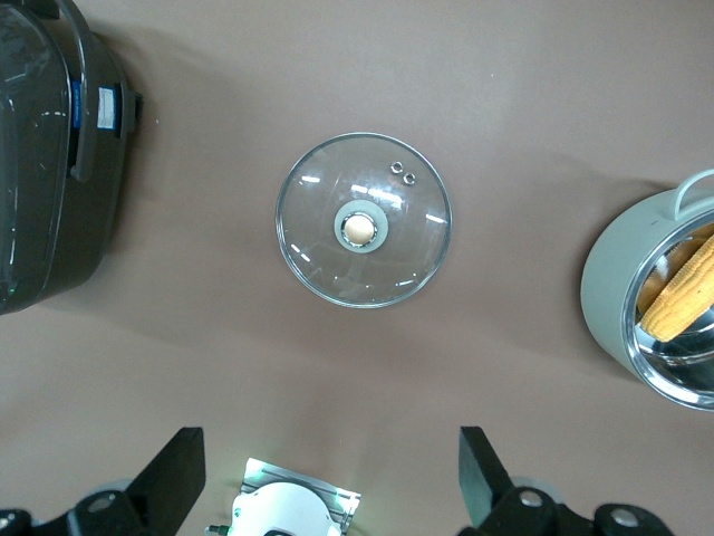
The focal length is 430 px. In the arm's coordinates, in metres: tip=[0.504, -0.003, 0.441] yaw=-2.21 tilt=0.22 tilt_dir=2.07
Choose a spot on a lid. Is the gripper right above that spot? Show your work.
Lid: at (363, 218)
Spot straight below the gripper: (382, 228)
Error right in the picture ≈ -0.023 m
Error up in the picture ≈ 0.016 m
Picture right, in the arm's axes = (cos(yaw), sin(yaw)) = (cos(-2.21), sin(-2.21)) = (-0.597, -0.803)
Picture up, in the arm's axes = (-sin(yaw), cos(yaw)) = (0.803, -0.597)
Move = error right × picture right + error up × picture up = -0.023 × (-0.597, -0.803) + 0.016 × (0.803, -0.597) = (0.027, 0.009) m
Target = tip + move = (0.504, -0.003) + (0.027, 0.009) = (0.531, 0.006) m
Length of the move = √(0.027² + 0.009²) = 0.028 m
Lined up (within 0.02 m)? 0.028 ≥ 0.02, so no
